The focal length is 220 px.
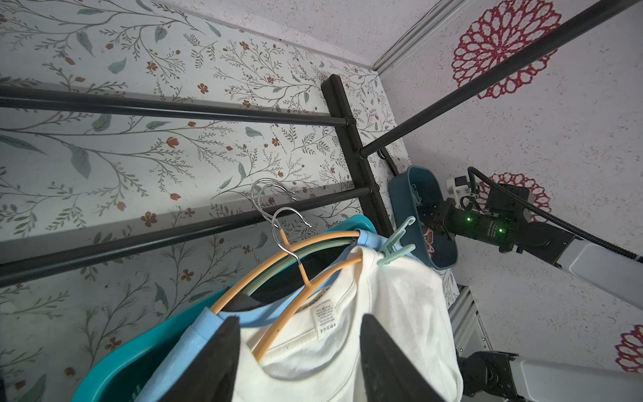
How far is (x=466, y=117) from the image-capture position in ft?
2.129

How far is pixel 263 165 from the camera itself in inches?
15.16

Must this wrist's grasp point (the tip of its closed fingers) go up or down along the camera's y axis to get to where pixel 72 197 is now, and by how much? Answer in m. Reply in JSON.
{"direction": "up", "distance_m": 0.052}

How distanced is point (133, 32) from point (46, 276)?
316 mm

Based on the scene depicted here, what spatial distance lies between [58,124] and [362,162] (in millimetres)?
478

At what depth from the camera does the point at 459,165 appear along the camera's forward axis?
2.247 feet

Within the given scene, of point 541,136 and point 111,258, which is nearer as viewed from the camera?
point 111,258

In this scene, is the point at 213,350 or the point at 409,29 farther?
the point at 409,29

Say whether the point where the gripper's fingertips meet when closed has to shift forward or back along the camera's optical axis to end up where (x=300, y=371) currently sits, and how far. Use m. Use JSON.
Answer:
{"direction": "forward", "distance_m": 0.106}

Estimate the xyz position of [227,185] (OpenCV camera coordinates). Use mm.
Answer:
(-119, -20, 341)

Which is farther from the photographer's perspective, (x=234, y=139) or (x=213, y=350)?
(x=234, y=139)

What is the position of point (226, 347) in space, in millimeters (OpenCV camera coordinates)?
(-28, 49, 79)

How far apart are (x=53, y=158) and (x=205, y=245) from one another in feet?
0.591

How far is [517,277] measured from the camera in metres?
0.615

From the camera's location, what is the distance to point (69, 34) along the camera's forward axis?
0.281m

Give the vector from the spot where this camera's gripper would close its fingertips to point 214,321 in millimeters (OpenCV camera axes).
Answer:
(-71, 38, 79)

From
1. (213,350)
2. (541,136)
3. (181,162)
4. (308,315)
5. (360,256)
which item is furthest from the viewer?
(541,136)

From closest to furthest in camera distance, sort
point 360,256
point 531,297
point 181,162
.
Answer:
point 360,256 → point 181,162 → point 531,297

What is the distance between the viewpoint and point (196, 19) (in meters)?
0.388

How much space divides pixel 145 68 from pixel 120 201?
0.188 m

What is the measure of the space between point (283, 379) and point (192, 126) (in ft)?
1.052

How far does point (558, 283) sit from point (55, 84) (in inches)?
40.08

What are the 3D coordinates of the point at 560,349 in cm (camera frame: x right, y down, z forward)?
(65.3, 36.0, 57.6)

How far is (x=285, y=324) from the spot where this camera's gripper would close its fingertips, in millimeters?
130

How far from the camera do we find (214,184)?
1.087 ft

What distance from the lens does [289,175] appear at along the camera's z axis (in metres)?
0.411

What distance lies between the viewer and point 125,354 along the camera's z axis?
0.508ft
